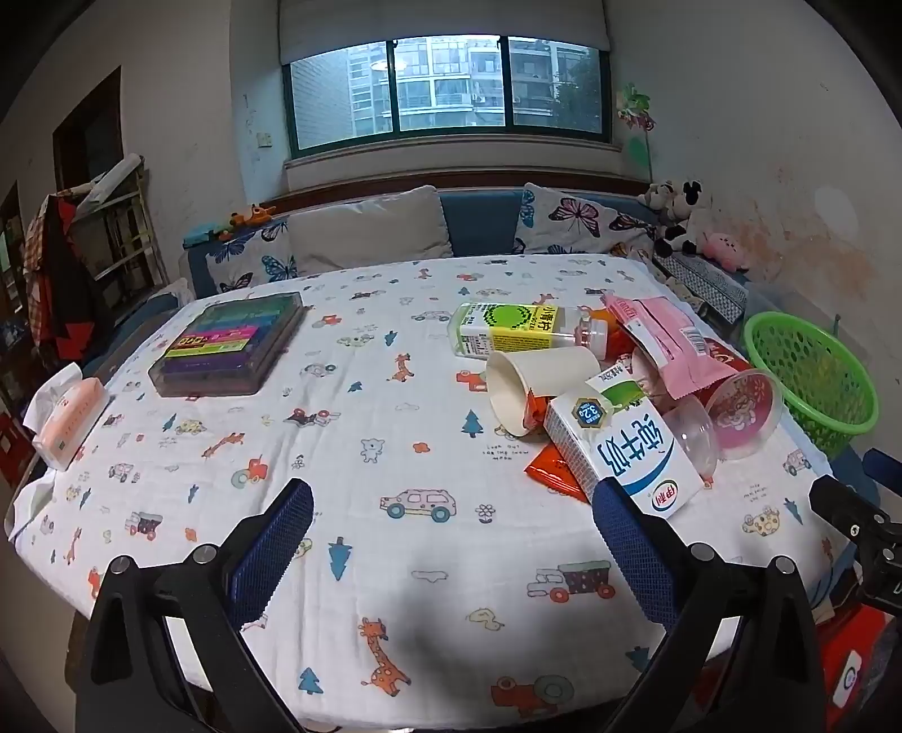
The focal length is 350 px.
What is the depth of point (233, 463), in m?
0.27
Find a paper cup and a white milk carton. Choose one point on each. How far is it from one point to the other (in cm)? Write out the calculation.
Paper cup: pixel (549, 372), depth: about 25.9 cm
White milk carton: pixel (606, 428), depth: about 20.2 cm
Difference across the image: about 4.3 cm
Depth difference = 25.9 - 20.2 = 5.7 cm
Total distance = sqrt(difference across the image^2 + depth difference^2) = sqrt(4.3^2 + 5.7^2) = 7.1 cm
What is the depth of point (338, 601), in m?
0.18
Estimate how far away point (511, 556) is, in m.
0.20
